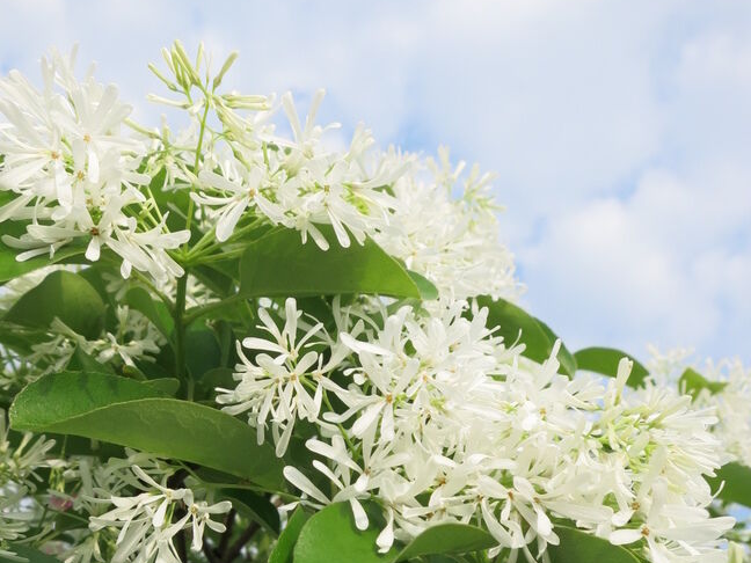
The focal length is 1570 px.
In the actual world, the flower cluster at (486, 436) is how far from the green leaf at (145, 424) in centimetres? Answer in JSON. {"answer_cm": 8.8}
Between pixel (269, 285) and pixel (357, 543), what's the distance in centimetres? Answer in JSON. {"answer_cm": 9.2}
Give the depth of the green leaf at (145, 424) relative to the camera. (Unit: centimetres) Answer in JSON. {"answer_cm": 40.7}
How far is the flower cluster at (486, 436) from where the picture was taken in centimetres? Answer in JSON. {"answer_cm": 39.5}
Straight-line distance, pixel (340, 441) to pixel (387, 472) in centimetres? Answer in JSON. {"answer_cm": 1.6}
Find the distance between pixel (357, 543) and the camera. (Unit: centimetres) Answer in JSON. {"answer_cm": 39.2}
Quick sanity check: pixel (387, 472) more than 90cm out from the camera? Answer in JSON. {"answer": false}
